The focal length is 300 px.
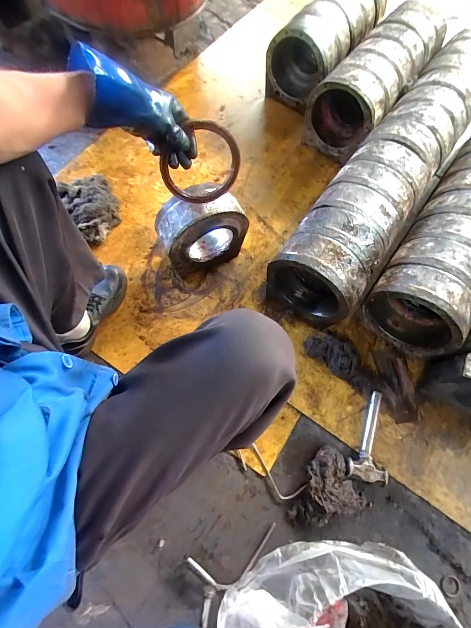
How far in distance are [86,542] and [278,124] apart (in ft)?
3.868

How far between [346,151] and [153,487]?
3.386 ft

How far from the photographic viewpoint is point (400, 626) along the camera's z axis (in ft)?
1.962

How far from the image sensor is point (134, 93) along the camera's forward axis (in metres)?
0.407

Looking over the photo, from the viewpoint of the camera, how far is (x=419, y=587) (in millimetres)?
518

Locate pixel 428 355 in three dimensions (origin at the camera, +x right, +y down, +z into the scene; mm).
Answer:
(480, 102, 756)

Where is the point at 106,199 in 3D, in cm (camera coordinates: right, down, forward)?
(-34.1, -30.2, 80.4)

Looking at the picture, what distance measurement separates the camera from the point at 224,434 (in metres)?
0.342

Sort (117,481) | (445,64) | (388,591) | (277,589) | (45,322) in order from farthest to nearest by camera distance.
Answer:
(445,64) → (277,589) → (388,591) → (45,322) → (117,481)

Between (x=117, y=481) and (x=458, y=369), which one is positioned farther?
(x=458, y=369)

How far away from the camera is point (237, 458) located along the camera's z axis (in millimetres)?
729

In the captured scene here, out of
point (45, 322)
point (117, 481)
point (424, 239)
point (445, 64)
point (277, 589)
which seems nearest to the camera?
point (117, 481)

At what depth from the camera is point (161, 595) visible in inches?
24.67

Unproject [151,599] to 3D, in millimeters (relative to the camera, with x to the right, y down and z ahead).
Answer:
(-172, 583, 622)

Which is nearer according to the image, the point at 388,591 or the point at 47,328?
the point at 47,328

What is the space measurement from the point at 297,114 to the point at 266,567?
48.90 inches

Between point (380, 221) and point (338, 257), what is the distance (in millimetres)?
158

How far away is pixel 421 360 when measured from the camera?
0.795 meters

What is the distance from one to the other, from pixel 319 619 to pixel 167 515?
34.5 centimetres

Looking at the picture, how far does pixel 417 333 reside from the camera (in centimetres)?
78.5

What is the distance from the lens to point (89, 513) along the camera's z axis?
13.01 inches

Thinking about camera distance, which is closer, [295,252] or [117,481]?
[117,481]

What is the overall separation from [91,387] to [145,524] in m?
0.417
